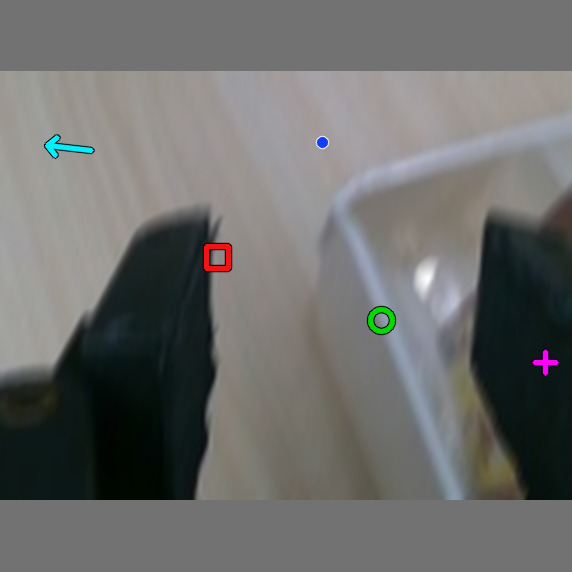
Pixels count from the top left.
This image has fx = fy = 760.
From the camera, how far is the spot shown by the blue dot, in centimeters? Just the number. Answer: 26.1
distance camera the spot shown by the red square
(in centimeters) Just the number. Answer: 24.4
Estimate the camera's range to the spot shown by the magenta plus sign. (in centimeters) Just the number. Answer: 8.1
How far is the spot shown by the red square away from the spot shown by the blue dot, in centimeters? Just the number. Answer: 5.6
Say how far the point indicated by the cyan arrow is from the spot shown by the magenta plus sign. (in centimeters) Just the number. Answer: 20.8
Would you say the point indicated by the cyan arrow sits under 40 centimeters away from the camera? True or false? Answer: True.
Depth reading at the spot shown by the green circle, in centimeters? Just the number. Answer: 19.7
